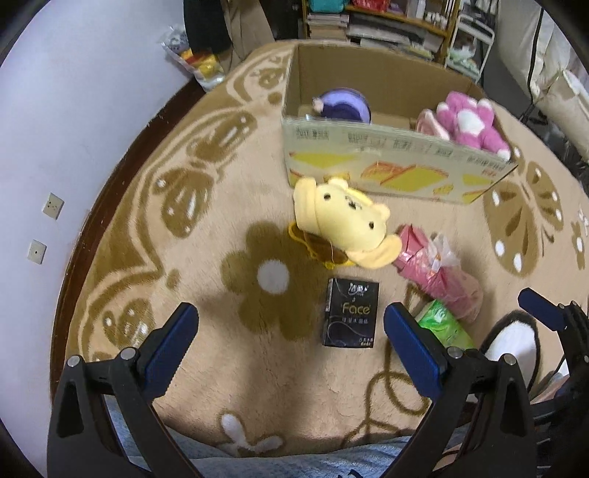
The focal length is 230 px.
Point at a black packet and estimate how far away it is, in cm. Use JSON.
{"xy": [352, 299], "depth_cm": 19.5}
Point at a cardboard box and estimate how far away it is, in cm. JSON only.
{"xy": [383, 156], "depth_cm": 17.6}
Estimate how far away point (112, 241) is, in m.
0.263
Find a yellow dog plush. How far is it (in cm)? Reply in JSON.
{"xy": [332, 211], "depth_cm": 19.6}
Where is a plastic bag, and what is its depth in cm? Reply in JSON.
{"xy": [428, 263], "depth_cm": 19.9}
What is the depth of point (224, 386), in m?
0.191
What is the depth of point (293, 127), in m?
0.153
